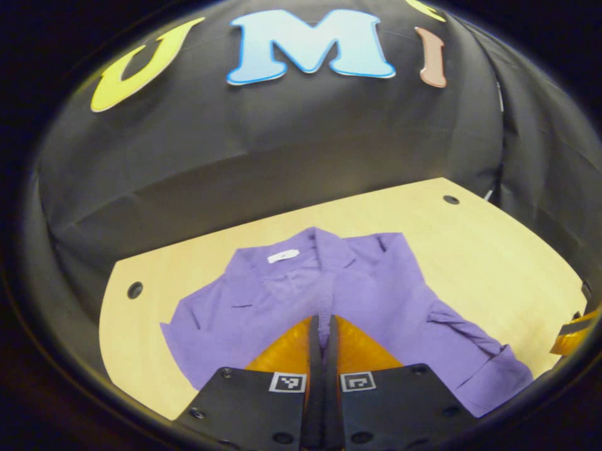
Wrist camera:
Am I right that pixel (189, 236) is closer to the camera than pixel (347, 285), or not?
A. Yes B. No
B

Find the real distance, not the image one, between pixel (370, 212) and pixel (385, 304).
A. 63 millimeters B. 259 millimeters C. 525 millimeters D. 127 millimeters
B

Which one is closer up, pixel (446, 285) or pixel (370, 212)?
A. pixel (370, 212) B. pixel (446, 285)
B

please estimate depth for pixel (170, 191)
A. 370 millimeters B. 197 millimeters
A

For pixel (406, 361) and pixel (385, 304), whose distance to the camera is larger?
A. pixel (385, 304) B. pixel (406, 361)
A

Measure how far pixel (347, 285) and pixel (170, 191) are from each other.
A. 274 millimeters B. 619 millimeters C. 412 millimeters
C

